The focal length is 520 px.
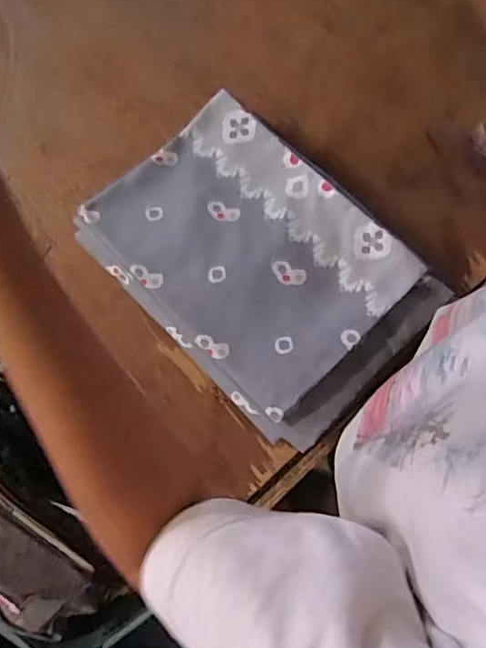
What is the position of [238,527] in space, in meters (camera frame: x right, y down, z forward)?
(-0.002, 0.106, 0.274)

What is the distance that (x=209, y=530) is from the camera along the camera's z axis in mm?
273

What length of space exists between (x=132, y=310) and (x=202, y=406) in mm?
140

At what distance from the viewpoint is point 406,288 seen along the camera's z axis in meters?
0.544

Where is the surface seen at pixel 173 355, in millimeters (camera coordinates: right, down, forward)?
(-81, 37, 609)

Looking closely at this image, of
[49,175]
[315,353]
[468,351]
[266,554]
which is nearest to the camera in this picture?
[266,554]

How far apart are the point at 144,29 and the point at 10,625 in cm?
100.7

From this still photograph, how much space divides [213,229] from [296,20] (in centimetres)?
36.3

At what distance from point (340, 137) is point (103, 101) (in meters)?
0.316

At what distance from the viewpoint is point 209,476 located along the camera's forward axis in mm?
582

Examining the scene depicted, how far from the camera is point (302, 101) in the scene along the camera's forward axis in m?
0.698

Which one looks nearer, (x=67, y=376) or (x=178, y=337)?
(x=67, y=376)

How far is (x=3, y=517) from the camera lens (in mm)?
897

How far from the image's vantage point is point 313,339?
55.8cm

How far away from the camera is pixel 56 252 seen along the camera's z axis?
25.22 inches

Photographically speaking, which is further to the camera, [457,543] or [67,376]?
[67,376]

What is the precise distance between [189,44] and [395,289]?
17.37 inches

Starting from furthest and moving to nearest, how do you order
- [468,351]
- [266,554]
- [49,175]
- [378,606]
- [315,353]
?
[49,175] → [315,353] → [468,351] → [266,554] → [378,606]

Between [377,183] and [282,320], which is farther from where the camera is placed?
[377,183]

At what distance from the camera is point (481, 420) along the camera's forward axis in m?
0.249

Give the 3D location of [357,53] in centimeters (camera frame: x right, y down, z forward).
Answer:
(15.5, -36.7, 70.8)

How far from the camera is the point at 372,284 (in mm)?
555

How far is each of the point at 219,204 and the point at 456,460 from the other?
42.5 cm
